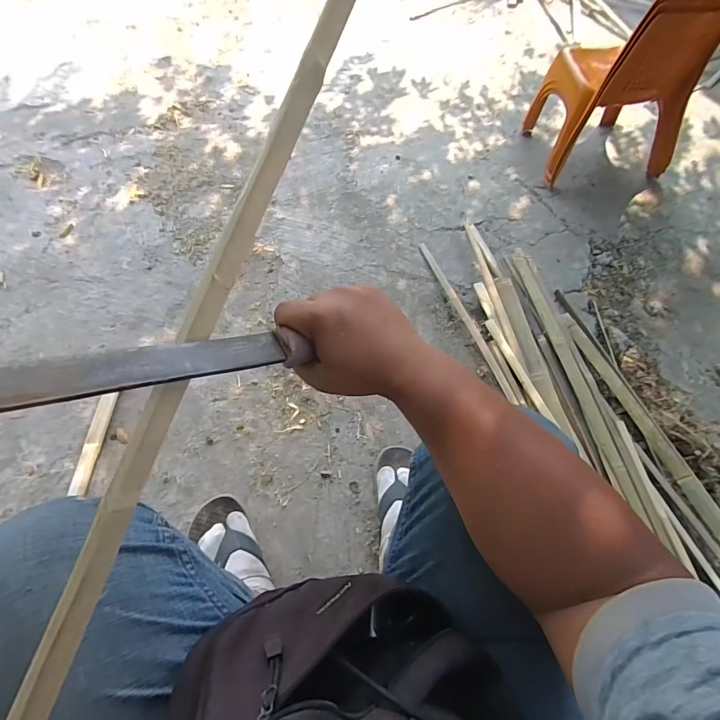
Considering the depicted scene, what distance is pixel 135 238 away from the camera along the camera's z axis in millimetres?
1077

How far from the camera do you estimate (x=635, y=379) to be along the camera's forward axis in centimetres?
95.2

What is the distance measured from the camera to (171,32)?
1.711 meters

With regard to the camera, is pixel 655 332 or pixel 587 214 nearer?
pixel 655 332

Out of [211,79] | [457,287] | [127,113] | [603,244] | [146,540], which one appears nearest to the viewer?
[146,540]

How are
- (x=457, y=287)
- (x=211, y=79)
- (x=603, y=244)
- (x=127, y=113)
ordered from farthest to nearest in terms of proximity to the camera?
(x=211, y=79) → (x=127, y=113) → (x=603, y=244) → (x=457, y=287)

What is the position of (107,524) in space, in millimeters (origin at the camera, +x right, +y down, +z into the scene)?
(-172, 112, 288)

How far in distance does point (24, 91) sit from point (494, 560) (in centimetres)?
200.4

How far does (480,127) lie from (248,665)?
1652mm

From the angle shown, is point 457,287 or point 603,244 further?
point 603,244

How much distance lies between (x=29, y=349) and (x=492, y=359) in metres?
1.005

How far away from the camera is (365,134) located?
1375 millimetres

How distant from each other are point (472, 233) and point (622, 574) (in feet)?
3.184

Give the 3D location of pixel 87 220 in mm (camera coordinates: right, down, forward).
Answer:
(-727, -375, 1110)

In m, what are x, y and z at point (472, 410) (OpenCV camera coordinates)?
(0.086, 0.038, 0.310)

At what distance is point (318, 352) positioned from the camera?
0.336 m

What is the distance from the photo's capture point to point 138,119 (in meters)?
1.355

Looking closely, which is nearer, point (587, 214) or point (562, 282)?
point (562, 282)

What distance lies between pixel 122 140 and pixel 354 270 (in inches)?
35.11

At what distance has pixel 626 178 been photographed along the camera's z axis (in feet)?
4.442

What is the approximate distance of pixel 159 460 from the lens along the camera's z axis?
0.801 metres

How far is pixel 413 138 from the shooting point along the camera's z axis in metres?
1.373

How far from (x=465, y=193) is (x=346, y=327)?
1.082m
